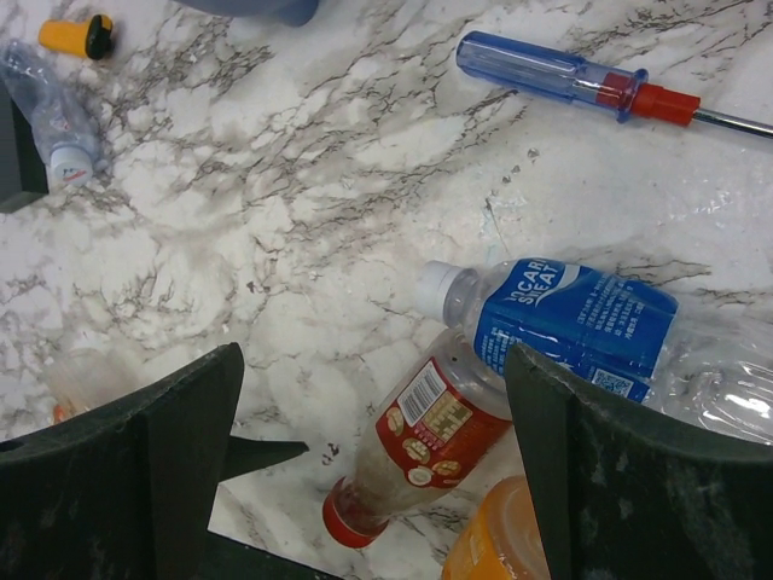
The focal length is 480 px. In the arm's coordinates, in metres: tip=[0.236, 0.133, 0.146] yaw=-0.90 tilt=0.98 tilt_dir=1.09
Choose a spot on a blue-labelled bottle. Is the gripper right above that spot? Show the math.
Blue-labelled bottle: pixel (621, 332)
Going straight down, the gripper lands at: (467, 334)
Gap right in the picture: about 0.064 m
Gap up in the picture: about 0.004 m
Picture right, in the arm's axes = (cos(yaw), sin(yaw)) = (cos(-0.90), sin(-0.90)) = (0.622, -0.783)
Picture up, in the arm's axes = (-sin(yaw), cos(yaw)) = (0.783, 0.622)
Move = gap right * picture right + gap up * picture up = 0.064 * (0.622, -0.783) + 0.004 * (0.783, 0.622) = (0.043, -0.048) m
Target = tip + move = (0.236, 0.133) + (0.043, -0.048) = (0.279, 0.085) m
Length of the move = sqrt(0.043^2 + (-0.048)^2) = 0.064 m
Lined up (within 0.02 m)? 0.064 >= 0.02, so no
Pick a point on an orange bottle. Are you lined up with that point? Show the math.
Orange bottle: pixel (498, 546)
Going straight down, the gripper lands at: (467, 334)
Gap right in the picture: about 0.018 m
Gap up in the picture: about -0.088 m
Picture right, in the arm's axes = (cos(yaw), sin(yaw)) = (cos(-0.90), sin(-0.90)) = (0.622, -0.783)
Picture up, in the arm's axes = (-sin(yaw), cos(yaw)) = (0.783, 0.622)
Move = gap right * picture right + gap up * picture up = 0.018 * (0.622, -0.783) + (-0.088) * (0.783, 0.622) = (-0.058, -0.069) m
Target = tip + move = (0.236, 0.133) + (-0.058, -0.069) = (0.178, 0.064) m
Length of the move = sqrt((-0.058)^2 + (-0.069)^2) = 0.090 m
Lined up (within 0.02 m)? 0.090 >= 0.02, so no
